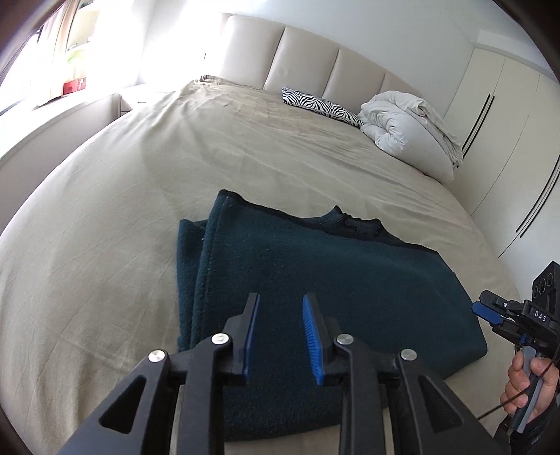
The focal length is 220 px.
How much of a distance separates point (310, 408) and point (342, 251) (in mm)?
200

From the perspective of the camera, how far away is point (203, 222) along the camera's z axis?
0.776 feet

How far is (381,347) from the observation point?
19.3cm

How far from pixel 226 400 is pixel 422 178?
1.257 m

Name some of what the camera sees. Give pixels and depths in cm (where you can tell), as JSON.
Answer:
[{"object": "zebra-print pillow", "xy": [320, 106], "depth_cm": 123.2}, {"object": "bundled white duvet", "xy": [408, 134], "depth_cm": 89.7}, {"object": "beige bed", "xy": [140, 196], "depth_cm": 23.8}, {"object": "dark teal fleece garment", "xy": [333, 279], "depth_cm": 23.7}, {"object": "window ledge", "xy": [52, 105]}, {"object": "padded headboard", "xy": [314, 69], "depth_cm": 125.7}]

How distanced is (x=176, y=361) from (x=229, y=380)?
21mm

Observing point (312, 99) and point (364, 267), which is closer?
point (364, 267)

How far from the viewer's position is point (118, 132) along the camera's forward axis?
13.61 inches

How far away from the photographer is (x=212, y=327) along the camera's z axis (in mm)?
156

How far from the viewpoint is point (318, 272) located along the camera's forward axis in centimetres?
23.8

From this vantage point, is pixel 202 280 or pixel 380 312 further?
pixel 380 312

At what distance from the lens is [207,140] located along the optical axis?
1.353 ft

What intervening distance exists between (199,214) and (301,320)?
0.570ft

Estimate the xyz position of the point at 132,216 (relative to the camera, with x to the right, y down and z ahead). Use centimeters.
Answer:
(-17.8, -3.0, 21.2)

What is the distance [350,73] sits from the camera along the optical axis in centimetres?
126.4

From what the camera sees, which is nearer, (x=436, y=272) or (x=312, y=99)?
(x=436, y=272)

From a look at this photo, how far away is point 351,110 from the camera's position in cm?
146.1

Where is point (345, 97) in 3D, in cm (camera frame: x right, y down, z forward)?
(52.4, -116.7, 139.5)
